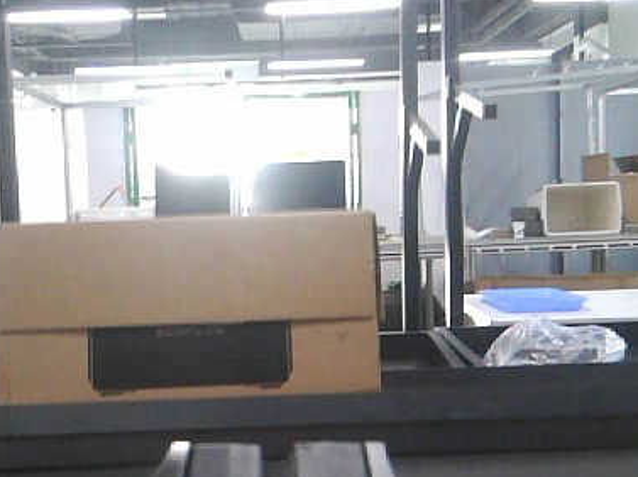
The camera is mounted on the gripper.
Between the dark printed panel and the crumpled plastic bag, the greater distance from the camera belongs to the crumpled plastic bag.
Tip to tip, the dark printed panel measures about 0.8 ft.
